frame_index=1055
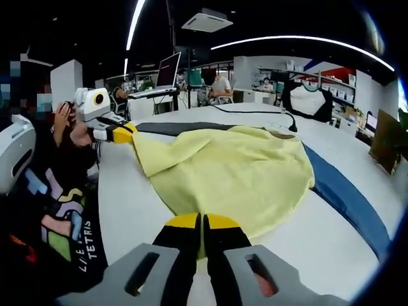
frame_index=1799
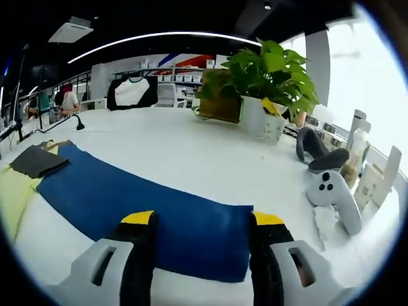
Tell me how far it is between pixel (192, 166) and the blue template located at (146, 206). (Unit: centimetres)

10.7

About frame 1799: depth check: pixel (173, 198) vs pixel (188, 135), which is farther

pixel (188, 135)

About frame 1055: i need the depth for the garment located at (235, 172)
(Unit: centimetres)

21.1

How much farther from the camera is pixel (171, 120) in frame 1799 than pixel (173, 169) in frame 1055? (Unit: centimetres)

31.2

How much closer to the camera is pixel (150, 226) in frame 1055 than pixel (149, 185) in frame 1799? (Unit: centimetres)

2.3

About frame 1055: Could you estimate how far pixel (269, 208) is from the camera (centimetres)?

14.7

